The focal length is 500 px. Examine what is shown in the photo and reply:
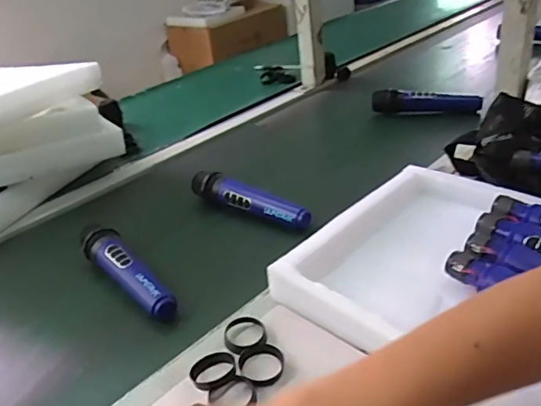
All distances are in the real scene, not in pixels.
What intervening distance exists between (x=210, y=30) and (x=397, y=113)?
6.722 ft

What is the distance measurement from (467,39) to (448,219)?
938 mm

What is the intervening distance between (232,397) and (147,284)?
0.586 ft

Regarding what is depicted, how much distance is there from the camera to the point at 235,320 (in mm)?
525

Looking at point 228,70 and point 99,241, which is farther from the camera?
point 228,70

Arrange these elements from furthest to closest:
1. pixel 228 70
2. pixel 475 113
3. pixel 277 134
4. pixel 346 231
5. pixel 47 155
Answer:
pixel 228 70
pixel 277 134
pixel 475 113
pixel 47 155
pixel 346 231

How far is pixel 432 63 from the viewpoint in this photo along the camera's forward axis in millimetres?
1293

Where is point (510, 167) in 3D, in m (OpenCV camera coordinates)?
(0.325, -0.048, 0.676)

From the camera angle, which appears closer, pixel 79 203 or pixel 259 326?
pixel 259 326

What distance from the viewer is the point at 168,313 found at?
0.552 metres

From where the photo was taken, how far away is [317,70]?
45.38 inches

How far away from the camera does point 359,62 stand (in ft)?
4.098

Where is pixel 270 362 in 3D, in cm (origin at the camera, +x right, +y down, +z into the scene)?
(0.0, 15.2, 47.6)

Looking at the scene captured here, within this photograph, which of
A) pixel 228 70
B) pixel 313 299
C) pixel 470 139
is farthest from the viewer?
pixel 228 70

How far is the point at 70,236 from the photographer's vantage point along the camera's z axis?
31.91 inches

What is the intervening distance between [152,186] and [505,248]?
0.578m

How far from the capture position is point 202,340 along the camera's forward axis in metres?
0.514

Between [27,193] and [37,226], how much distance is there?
5.4 cm

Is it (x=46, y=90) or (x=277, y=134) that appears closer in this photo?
(x=46, y=90)

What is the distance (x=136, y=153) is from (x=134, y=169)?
100 millimetres

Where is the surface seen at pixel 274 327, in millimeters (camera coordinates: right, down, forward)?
(4, 129, 517)

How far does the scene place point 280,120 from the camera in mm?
1035

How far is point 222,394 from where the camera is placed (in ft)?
1.491
